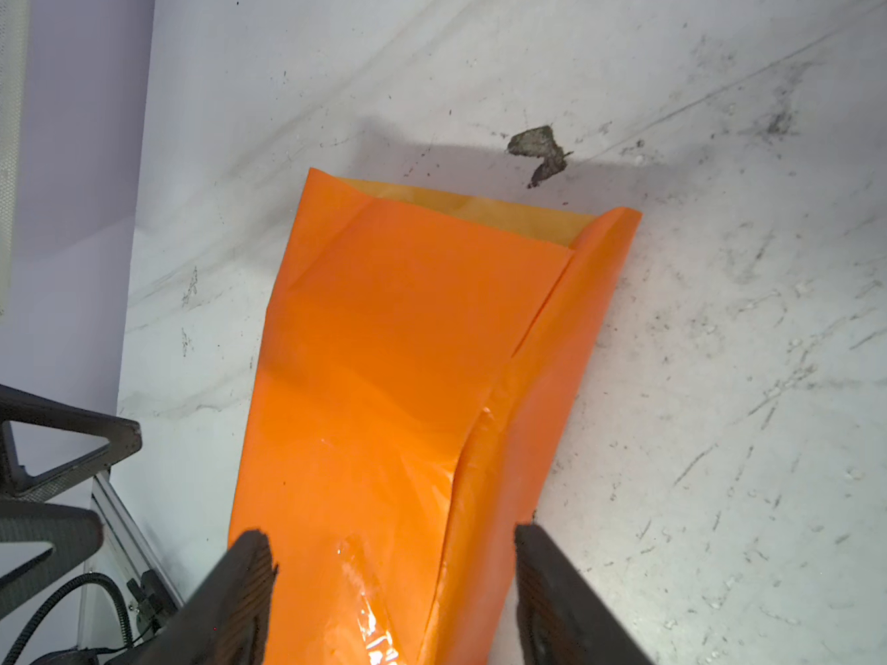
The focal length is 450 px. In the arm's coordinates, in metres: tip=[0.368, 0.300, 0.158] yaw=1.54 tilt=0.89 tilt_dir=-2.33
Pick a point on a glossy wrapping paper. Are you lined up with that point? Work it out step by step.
Glossy wrapping paper: pixel (440, 300)
Spot straight below the gripper: (599, 443)
Gap right in the picture ≈ -0.037 m
Gap up in the picture ≈ 0.056 m
Picture right, in the arm's axes = (cos(yaw), sin(yaw)) = (cos(1.54), sin(1.54)) = (0.031, 1.000)
Picture up, in the arm's axes = (-sin(yaw), cos(yaw)) = (-1.000, 0.031)
Move = gap right × picture right + gap up × picture up = -0.037 × (0.031, 1.000) + 0.056 × (-1.000, 0.031) = (-0.057, -0.035) m
New position = tip + move = (0.368, 0.300) + (-0.057, -0.035) = (0.311, 0.265) m
Length of the move = √((-0.057)² + (-0.035)²) = 0.067 m
Lined up (within 0.02 m)? 0.067 ≥ 0.02, so no
